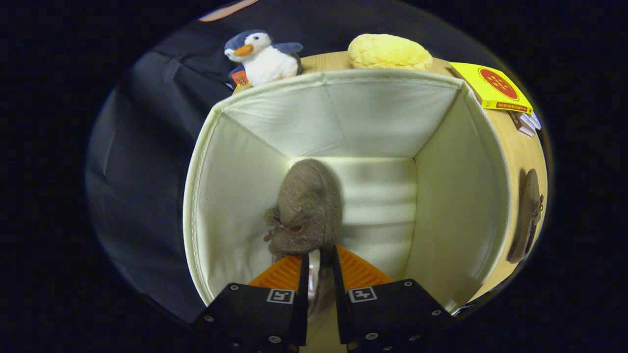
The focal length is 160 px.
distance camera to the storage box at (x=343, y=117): 11.9cm
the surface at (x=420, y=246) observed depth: 15.4cm
